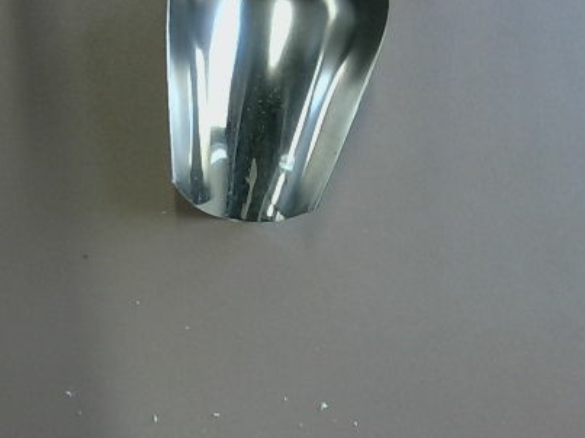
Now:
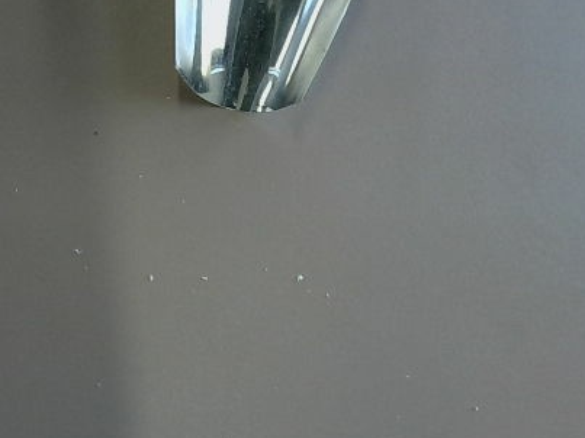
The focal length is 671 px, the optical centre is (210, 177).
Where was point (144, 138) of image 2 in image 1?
[139, 258]
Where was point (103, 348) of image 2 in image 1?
out of view
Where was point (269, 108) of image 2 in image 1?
[280, 215]
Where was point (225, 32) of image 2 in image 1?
[225, 136]
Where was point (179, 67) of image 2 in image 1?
[175, 178]
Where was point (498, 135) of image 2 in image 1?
[529, 230]
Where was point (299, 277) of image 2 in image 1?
[323, 405]
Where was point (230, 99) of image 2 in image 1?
[233, 209]
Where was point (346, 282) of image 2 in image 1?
[377, 407]
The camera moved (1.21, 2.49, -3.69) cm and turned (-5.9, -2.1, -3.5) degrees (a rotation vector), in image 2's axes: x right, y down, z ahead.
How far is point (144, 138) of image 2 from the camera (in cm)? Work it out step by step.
Same point in image 1: (139, 258)
Lens distortion: small
Without the rotation = (139, 258) rotated by (5.9, 2.1, 3.5) degrees = (162, 185)
Parallax in y = 185 - 138 = 47 px
Pixels from centre = 185 - 177 = 8 px
Depth = (focal length × move down - pixels from centre × move ahead) / parallax = (671 × 2.49 - 8 × (-3.69)) / 47 = (1670.79 - (-29.52)) / 47 = 1700.31 / 47 = 36.2 cm
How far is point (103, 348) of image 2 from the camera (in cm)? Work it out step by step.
Same point in image 1: out of view, so can't triangulate
Depth by eye ≈ 36.6 cm
